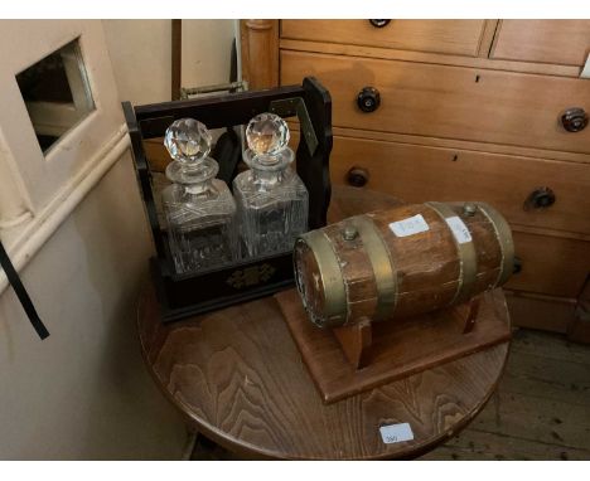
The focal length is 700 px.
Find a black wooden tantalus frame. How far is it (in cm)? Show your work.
Position in the image: (218, 117)
Edge pixels: (190, 314), (266, 90)
Apparent size = √((266 − 190)² + (314 − 90)²) = 237 px
Real size ≈ 31.1 cm
Distance from the camera = focal length × real size / apparent size = 700 × 31.1 / 237 = 91.9 cm
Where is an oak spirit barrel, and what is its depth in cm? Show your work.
Position in the image: (402, 262)
Edge pixels: (296, 282), (511, 239)
Apparent size = √((511 − 296)² + (282 − 239)²) = 219 px
Real size ≈ 25.9 cm
Distance from the camera = focal length × real size / apparent size = 700 × 25.9 / 219 = 82.8 cm
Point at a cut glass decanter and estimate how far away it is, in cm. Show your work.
Position in the image: (197, 202)
Edge pixels: (184, 118), (207, 268)
Apparent size = √((207 − 184)² + (268 − 118)²) = 152 px
Real size ≈ 19.2 cm
Distance from the camera = focal length × real size / apparent size = 700 × 19.2 / 152 = 88.4 cm
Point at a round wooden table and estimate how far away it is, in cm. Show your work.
Position in the image: (281, 392)
Edge pixels: (145, 359), (480, 407)
Apparent size = √((480 − 145)² + (407 − 359)²) = 338 px
Real size ≈ 41.3 cm
Distance from the camera = focal length × real size / apparent size = 700 × 41.3 / 338 = 85.5 cm
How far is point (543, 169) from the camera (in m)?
1.229
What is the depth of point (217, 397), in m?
0.854
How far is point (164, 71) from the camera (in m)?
1.232
